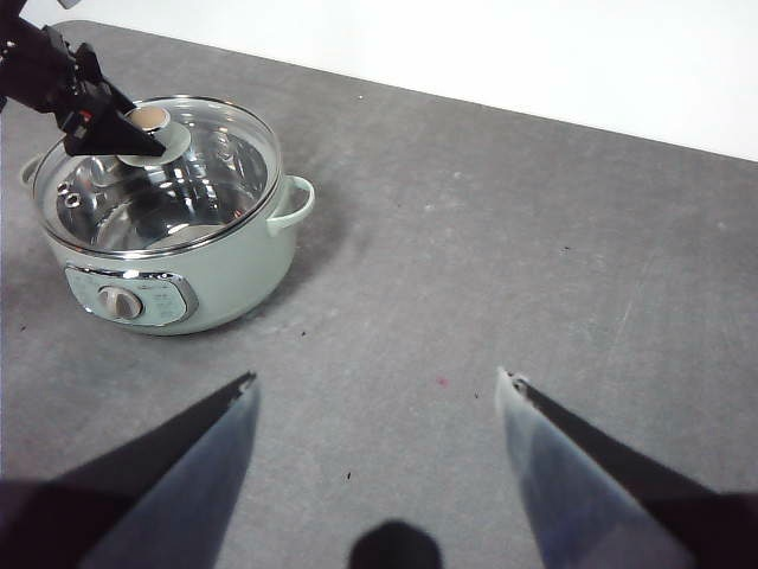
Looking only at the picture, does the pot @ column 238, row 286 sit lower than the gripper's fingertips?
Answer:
No.
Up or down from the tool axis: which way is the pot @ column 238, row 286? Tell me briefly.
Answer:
Shift down.
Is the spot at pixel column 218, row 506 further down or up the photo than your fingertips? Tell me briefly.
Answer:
In the photo, the spot at pixel column 218, row 506 appears further down.
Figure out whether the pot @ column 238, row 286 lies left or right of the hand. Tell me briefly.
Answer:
Pretty sure it's left.
